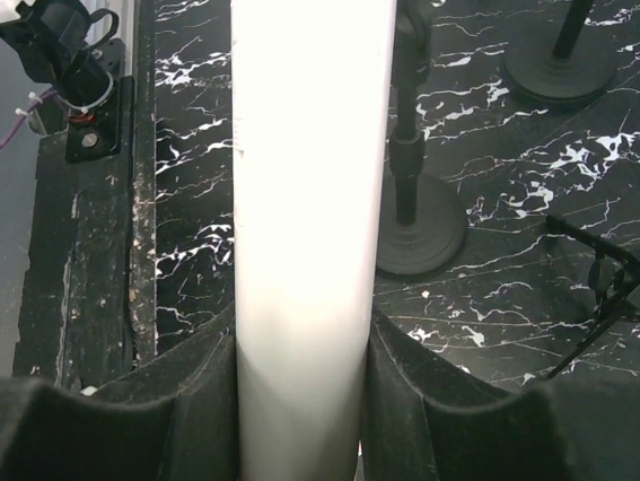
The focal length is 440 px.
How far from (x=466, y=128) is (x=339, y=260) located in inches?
16.17

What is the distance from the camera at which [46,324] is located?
1.454 feet

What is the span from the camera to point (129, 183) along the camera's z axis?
50.8 centimetres

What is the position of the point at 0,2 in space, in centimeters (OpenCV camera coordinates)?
(-30.4, -22.6, 41.2)

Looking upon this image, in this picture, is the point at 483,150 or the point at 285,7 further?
the point at 483,150

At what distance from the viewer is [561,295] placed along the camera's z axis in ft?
1.23

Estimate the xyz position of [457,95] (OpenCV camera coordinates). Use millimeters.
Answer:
(147, -155, 477)

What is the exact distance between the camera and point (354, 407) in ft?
0.35

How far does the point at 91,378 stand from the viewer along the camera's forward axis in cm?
41.4

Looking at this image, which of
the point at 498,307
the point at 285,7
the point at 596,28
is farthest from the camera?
the point at 596,28

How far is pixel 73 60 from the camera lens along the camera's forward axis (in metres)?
0.50

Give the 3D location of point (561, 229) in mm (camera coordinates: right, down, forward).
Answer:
(204, -9, 378)

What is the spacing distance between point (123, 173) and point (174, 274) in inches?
6.29

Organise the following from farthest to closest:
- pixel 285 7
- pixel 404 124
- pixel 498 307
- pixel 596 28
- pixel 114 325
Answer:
pixel 596 28 > pixel 114 325 > pixel 498 307 > pixel 404 124 > pixel 285 7

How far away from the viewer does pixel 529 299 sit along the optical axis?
37.6 cm

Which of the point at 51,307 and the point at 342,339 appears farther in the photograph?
the point at 51,307

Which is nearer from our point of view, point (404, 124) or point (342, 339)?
point (342, 339)

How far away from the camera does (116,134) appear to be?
21.07 inches

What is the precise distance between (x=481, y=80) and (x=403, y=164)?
230 mm

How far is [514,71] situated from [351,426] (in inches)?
18.03

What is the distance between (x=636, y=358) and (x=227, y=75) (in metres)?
0.51

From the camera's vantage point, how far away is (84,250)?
1.567ft

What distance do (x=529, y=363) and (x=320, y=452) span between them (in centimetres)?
30.7
